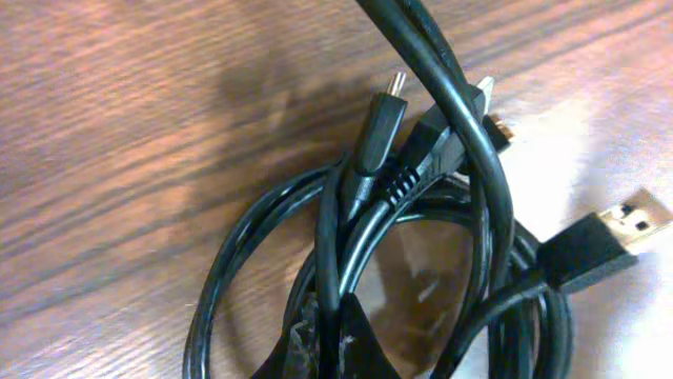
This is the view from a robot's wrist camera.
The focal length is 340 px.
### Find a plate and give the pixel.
no plate visible

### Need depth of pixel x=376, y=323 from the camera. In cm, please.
around 13.6 centimetres

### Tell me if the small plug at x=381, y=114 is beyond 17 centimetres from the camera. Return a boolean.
false

